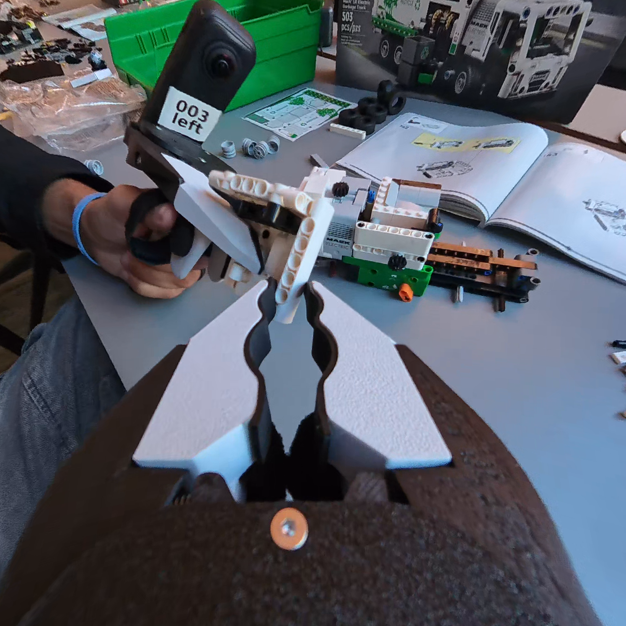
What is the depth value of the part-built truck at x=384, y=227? around 231 mm
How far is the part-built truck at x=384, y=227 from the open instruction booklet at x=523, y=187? around 216 mm
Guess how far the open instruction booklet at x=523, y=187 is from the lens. around 345 mm
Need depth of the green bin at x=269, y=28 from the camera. around 449 mm
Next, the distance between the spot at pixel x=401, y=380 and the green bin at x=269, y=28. around 570 mm
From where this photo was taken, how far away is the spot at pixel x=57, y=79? around 511 mm
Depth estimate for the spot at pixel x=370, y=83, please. around 514 mm
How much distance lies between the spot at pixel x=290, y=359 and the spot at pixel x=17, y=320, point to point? around 1404 mm
